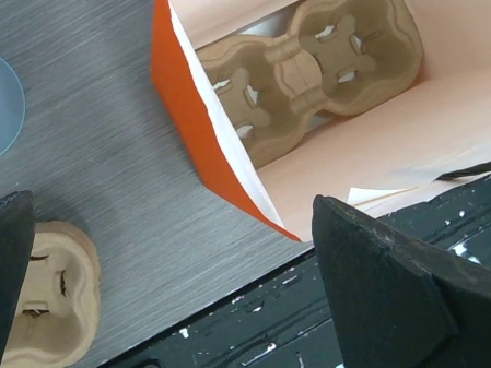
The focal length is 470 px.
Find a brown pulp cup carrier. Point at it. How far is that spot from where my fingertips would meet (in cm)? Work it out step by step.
Where the fingertips would meet: at (172, 201), depth ≈ 14.9 cm
Brown pulp cup carrier: at (342, 62), depth ≈ 43.1 cm
Ahead = object depth - fingertip depth = 43.1 - 14.9 = 28.2 cm
Right of the fingertips ≈ 15.1 cm
Down from the fingertips ≈ -9.3 cm
Straight-line distance = √(ahead² + right² + down²) = √(28.2² + 15.1² + (-9.3)²) = 33.3 cm
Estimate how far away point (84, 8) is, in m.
0.418
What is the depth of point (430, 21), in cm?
37.4
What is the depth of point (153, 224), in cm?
42.7
